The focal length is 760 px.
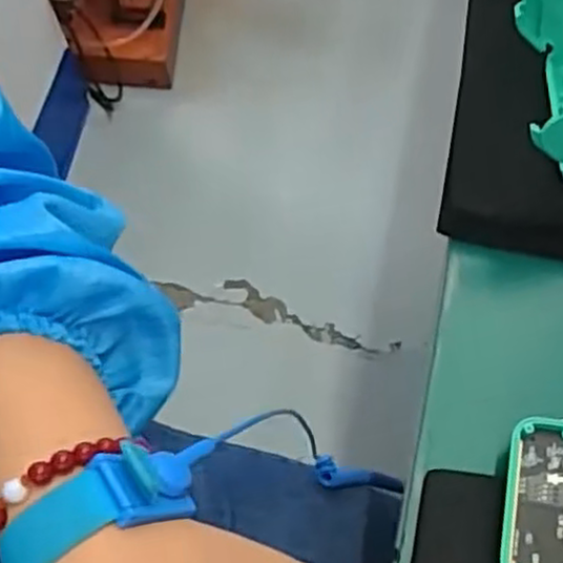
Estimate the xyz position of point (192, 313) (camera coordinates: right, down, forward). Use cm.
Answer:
(-13.2, 5.3, 118.2)

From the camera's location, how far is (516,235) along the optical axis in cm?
37.4

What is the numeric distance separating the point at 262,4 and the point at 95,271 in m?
1.29

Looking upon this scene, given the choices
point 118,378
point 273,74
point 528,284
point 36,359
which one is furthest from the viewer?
point 273,74

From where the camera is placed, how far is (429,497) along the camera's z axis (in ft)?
1.05

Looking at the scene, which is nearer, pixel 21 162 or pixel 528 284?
pixel 21 162

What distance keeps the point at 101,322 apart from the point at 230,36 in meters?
1.26

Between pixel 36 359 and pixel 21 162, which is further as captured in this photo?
pixel 21 162

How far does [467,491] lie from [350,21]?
1.27 metres

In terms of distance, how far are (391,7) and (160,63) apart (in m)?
0.46

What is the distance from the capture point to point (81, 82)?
1348mm

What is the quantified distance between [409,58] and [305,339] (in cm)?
60.1

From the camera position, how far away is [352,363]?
1.13 meters

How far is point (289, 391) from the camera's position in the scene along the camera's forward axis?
1.14 m

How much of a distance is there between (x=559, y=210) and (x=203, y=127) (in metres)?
1.06

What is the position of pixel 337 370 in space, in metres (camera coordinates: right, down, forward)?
(0.085, 0.135, 1.131)

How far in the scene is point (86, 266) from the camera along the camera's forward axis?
0.30m

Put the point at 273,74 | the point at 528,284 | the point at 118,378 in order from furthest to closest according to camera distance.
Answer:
the point at 273,74, the point at 528,284, the point at 118,378

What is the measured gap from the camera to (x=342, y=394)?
3.696 feet

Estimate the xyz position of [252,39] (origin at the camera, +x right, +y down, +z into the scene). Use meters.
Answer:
(-0.046, -0.435, 1.498)

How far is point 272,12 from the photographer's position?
148.6cm

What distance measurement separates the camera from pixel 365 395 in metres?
1.12
